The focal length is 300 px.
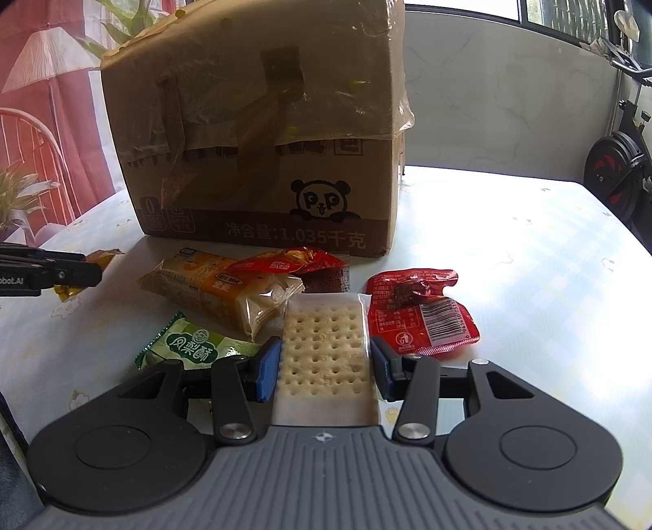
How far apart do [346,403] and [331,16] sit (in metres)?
0.210

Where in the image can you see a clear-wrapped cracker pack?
(324, 347)

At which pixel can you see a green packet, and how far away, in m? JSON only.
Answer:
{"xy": [196, 347], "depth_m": 0.161}

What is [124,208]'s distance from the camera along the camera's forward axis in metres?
0.435

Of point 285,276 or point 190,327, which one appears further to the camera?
point 285,276

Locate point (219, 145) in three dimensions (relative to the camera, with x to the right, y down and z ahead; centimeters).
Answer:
(-8.2, -9.8, 21.6)

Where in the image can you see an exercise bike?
[620, 171]

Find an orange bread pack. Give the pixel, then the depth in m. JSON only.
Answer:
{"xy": [212, 290], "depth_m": 0.184}

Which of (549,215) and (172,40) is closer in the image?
(172,40)

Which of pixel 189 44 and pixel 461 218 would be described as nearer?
pixel 189 44

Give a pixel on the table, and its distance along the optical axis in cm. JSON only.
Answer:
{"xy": [509, 265], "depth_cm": 22.1}

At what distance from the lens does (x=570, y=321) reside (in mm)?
162

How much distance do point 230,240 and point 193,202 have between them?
0.052 meters

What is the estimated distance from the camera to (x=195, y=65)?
18.0 centimetres

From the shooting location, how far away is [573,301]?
0.580 feet

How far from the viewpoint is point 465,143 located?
52.51 inches

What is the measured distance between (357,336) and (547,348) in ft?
0.416

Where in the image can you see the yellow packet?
[102, 257]

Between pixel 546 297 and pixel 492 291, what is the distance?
0.155 ft

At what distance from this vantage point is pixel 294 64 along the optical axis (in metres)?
0.167

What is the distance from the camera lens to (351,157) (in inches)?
7.94

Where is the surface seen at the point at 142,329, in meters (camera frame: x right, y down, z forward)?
(-0.136, 0.045, 0.196)

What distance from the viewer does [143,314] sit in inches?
8.27
